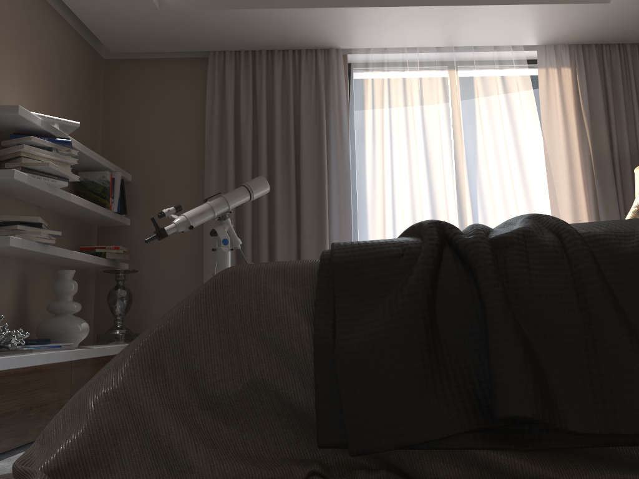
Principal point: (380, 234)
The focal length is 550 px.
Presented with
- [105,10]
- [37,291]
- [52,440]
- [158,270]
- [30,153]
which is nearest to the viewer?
[52,440]

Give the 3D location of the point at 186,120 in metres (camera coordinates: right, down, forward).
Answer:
(-1.44, -0.85, 4.09)

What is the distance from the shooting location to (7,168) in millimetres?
2817

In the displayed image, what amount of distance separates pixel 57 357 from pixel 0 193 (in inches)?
38.7

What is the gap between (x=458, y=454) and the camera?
58cm

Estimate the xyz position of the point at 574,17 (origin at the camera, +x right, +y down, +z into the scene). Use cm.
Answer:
(135, -150, 380)

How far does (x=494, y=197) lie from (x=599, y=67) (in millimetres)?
1336

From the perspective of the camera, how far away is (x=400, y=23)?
3793 mm

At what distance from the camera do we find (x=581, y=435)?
1.87ft

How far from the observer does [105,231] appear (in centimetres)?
394

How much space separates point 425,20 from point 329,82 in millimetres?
842

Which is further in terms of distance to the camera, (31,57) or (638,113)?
(638,113)

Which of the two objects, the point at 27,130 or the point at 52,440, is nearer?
the point at 52,440

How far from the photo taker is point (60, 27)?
139 inches

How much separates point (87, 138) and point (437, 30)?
2.58 m

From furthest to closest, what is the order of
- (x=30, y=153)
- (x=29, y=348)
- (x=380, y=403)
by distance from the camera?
(x=30, y=153) → (x=29, y=348) → (x=380, y=403)

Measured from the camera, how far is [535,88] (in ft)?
68.9

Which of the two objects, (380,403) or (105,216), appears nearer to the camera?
(380,403)

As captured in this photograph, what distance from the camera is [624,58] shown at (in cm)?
423

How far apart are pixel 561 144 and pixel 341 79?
1.71 metres

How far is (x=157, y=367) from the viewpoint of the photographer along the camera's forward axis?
0.65m

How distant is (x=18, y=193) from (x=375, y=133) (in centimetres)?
225

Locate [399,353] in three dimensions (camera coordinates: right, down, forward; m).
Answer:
(0.02, 0.13, 0.59)
